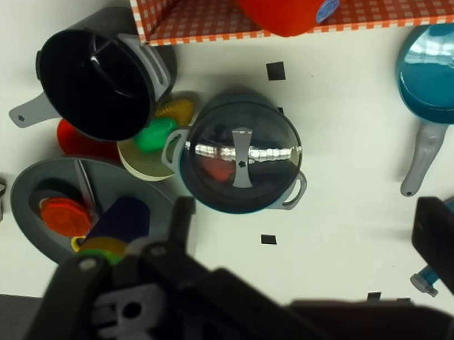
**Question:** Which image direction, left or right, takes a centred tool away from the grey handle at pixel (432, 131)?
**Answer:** Left.

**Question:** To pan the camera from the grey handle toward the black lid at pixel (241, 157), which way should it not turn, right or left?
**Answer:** Right.

